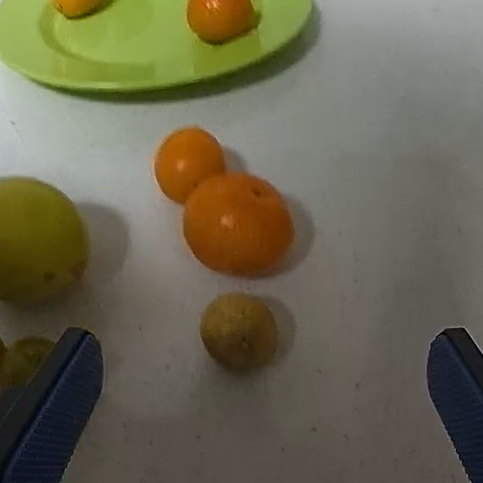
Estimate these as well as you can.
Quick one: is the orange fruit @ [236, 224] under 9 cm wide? yes
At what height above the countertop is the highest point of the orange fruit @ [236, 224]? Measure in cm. It reaches 3 cm.
